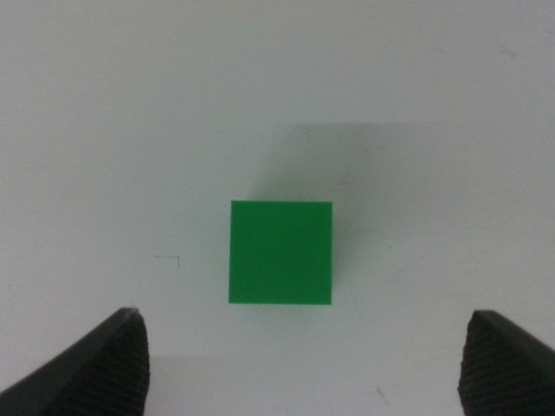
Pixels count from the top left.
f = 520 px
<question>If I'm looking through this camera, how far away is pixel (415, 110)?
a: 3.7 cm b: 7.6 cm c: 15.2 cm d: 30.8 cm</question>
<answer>d</answer>
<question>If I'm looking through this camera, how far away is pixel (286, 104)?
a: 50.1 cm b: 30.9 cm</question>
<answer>b</answer>
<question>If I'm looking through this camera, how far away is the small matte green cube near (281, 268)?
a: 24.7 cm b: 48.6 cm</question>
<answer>a</answer>
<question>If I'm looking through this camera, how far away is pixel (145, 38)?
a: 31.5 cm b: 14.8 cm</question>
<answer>a</answer>
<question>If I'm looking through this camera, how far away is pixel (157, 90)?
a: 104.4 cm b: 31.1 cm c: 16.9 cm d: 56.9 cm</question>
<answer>b</answer>
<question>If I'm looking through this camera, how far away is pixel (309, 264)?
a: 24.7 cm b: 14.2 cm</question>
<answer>a</answer>
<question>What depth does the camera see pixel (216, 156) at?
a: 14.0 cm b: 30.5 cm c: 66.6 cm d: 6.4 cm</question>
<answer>b</answer>
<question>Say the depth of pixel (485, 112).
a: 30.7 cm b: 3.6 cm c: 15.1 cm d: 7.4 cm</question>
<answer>a</answer>
